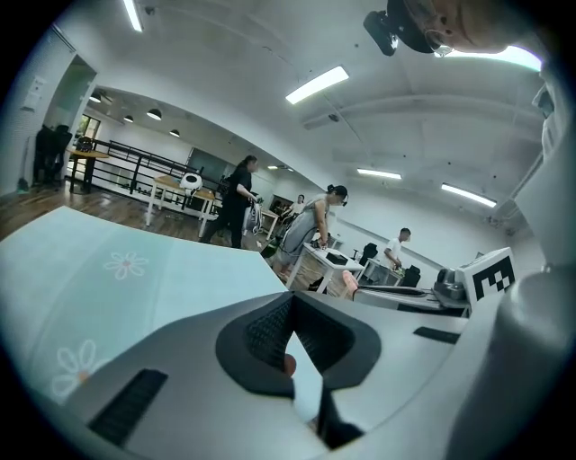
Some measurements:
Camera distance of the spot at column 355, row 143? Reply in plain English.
Close to 9.7 feet.
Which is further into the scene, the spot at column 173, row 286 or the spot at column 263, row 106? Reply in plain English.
The spot at column 263, row 106 is further.
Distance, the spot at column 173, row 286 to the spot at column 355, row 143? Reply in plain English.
Somewhere around 13.4 feet.
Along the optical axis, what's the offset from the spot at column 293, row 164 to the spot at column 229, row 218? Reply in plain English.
Just about -5.5 feet.
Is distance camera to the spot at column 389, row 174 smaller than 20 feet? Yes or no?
yes
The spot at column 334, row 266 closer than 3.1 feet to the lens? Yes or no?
no
